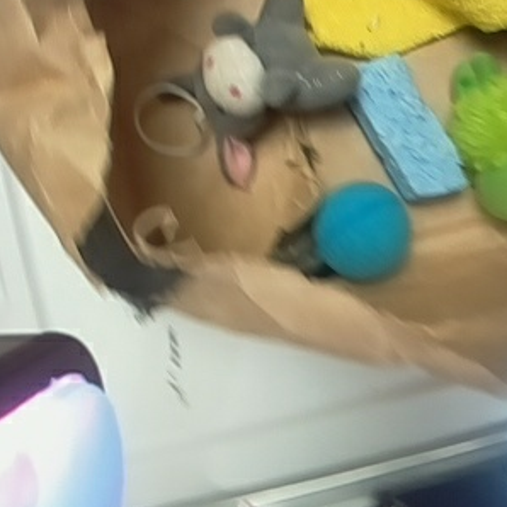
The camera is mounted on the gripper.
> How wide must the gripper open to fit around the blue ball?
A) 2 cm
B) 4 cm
B
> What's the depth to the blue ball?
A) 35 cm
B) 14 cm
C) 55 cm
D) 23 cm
D
